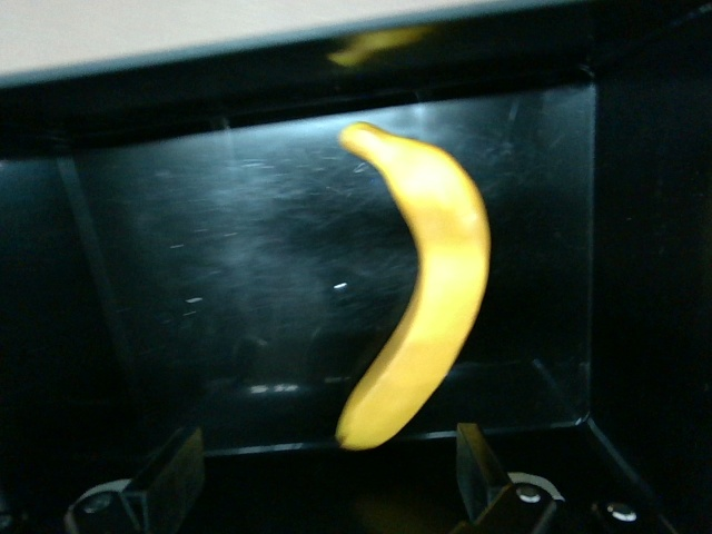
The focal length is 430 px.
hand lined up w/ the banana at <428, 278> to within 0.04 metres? No.
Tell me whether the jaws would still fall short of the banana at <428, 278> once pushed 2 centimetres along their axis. Yes.
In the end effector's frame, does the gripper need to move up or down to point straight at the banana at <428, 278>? Up.
